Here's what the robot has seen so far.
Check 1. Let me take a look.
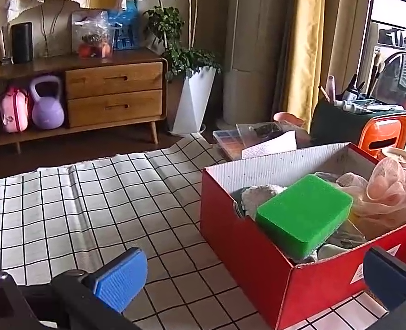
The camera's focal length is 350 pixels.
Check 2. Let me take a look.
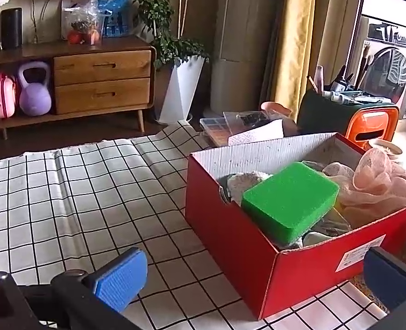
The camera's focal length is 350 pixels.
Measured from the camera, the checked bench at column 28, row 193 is 52 cm away.
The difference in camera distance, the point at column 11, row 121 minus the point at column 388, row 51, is -31 cm.
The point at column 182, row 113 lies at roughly 191 cm from the camera.
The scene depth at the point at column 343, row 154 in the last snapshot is 54 cm.
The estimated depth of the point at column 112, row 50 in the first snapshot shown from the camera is 175 cm.
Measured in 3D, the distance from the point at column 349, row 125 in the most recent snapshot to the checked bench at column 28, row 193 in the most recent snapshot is 57 cm.
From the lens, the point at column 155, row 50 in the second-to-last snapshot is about 182 cm away.
